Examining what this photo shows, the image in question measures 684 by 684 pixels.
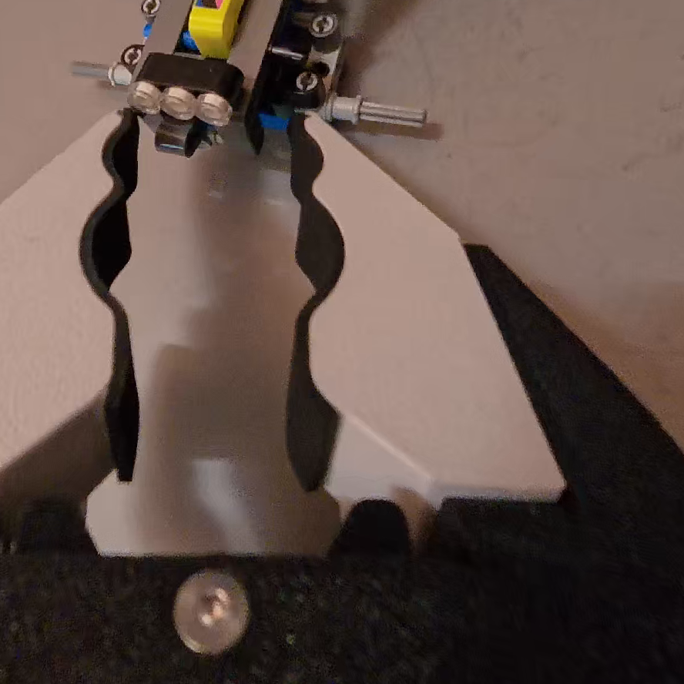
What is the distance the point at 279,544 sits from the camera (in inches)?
6.07

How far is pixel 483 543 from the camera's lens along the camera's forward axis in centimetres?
6.9

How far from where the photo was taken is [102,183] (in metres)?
0.099

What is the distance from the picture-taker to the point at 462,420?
7.8 cm

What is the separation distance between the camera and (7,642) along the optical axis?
0.051 metres

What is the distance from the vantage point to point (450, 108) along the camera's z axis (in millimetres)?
160

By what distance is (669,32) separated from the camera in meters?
0.156

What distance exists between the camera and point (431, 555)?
7.7 cm
